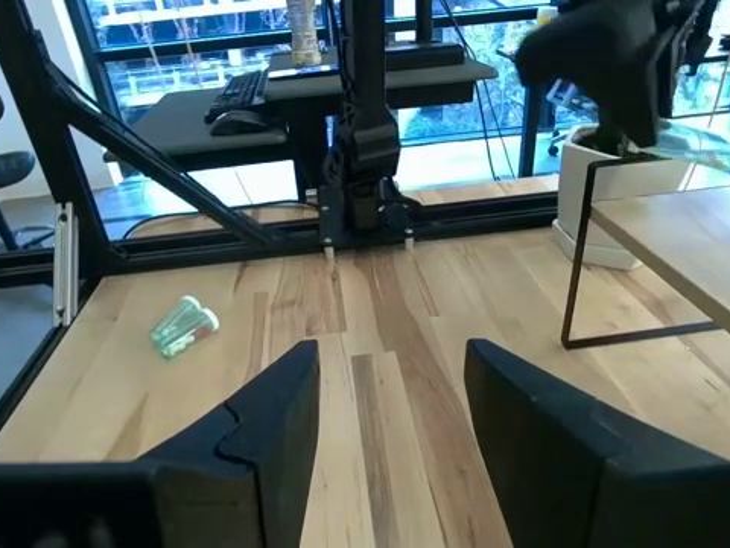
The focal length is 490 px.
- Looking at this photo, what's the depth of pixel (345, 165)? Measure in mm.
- roughly 619 millimeters
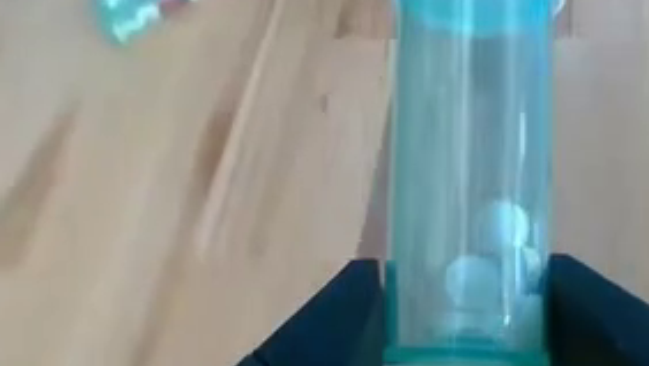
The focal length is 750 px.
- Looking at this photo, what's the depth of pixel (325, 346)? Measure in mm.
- roughly 77 millimeters
